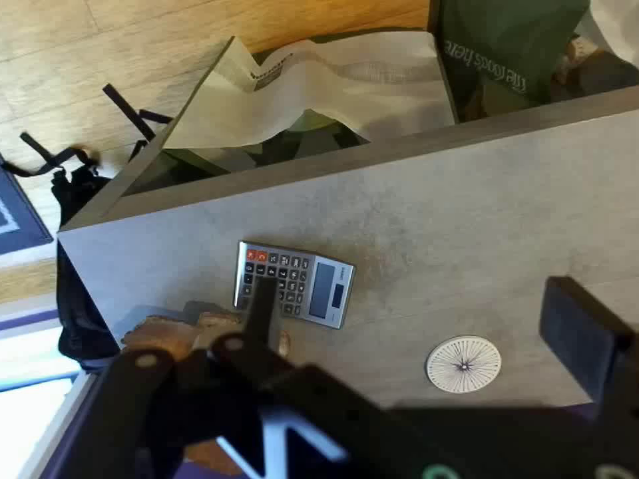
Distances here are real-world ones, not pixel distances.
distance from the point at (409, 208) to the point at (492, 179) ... 100 mm
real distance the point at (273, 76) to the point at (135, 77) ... 442 mm
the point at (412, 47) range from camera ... 1082 mm
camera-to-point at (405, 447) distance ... 75 mm
